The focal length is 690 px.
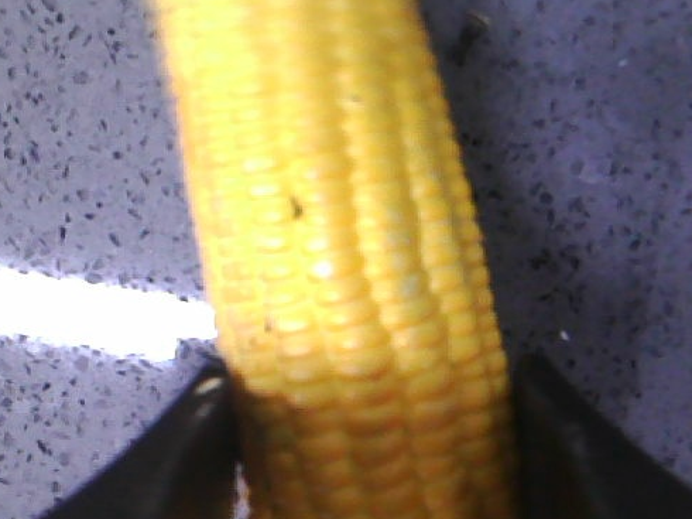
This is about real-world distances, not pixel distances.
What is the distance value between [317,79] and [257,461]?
2.28 inches

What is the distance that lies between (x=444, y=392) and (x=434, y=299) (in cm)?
1.3

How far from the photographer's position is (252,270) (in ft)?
0.335

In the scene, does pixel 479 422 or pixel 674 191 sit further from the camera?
pixel 674 191

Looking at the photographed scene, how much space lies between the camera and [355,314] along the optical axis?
0.098 meters

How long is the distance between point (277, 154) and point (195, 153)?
0.017m

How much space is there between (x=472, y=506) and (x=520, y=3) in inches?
3.94

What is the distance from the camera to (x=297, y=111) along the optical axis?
0.319ft

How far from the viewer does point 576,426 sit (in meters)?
0.091

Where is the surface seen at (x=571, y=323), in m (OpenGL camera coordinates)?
(0.048, -0.013, -0.147)

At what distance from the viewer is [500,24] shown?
0.469 feet

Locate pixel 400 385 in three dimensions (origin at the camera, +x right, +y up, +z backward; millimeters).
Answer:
(8, -18, -100)

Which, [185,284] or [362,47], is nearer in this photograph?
[362,47]

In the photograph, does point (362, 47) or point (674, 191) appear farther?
point (674, 191)

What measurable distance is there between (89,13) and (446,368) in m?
0.108

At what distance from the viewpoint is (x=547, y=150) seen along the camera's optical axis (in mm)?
144

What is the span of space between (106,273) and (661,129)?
122 mm

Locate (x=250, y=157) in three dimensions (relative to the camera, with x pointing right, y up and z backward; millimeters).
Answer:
(-14, 15, -100)

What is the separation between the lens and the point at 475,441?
10.1 cm

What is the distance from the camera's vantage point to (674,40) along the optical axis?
14.1 centimetres

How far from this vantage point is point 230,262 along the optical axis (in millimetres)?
105
